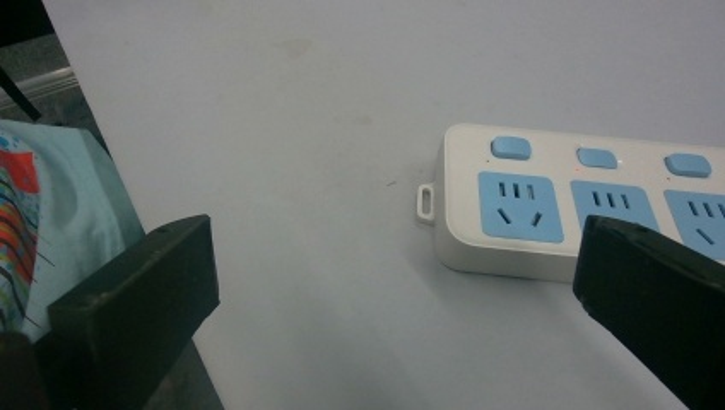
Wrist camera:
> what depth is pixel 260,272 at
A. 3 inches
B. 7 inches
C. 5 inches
B
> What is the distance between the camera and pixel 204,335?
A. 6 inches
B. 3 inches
A
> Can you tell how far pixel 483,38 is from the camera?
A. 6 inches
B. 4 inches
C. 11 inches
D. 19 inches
C
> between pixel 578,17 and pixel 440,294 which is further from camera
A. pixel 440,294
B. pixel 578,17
B
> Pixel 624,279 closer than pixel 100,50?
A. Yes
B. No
A
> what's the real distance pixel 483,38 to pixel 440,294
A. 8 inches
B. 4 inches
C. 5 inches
A
